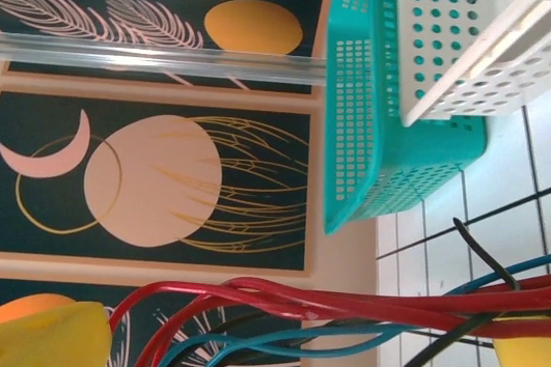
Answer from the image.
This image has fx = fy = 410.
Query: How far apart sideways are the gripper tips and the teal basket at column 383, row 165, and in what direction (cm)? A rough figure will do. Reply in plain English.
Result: Seen from the wrist camera, the teal basket at column 383, row 165 is offset from the fingertips by 7 centimetres right.
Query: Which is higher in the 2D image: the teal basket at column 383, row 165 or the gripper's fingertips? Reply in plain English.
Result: The teal basket at column 383, row 165 is higher in the 2D image.
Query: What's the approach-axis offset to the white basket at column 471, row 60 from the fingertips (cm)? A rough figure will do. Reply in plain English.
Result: Counting only the direction the gripper points, the white basket at column 471, row 60 is ahead of the jaw tips by 14 centimetres.
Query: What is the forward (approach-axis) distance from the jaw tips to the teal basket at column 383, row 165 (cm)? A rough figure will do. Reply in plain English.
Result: The approach depth from the fingertips to the teal basket at column 383, row 165 is about 21 centimetres.
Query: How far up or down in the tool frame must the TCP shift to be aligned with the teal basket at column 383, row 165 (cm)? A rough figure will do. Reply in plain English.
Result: The up/down move of the end effector in its own frame that lines it up with the teal basket at column 383, row 165 is 6 centimetres down.
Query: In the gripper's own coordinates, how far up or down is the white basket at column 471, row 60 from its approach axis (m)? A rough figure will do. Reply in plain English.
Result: The TCP, moving up or down in the gripper frame to center on the white basket at column 471, row 60, needs to go 0.03 metres up.
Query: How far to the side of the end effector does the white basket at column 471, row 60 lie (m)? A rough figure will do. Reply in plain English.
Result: The side-to-side move that centers the gripper on the white basket at column 471, row 60 is 0.09 metres right.
